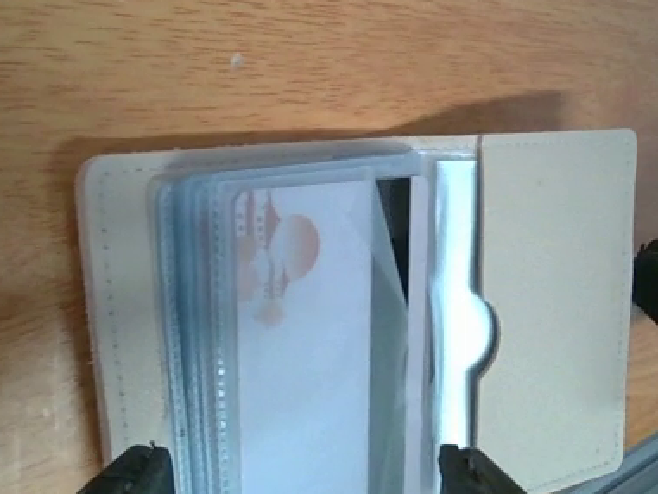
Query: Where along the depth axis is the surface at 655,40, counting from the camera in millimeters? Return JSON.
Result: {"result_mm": 249}
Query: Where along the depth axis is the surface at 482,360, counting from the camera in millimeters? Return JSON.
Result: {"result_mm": 175}
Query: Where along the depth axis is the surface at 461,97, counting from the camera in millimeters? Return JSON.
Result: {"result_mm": 180}
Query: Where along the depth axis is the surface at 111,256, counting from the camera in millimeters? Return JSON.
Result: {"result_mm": 116}
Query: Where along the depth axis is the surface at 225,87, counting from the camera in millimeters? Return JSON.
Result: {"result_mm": 132}
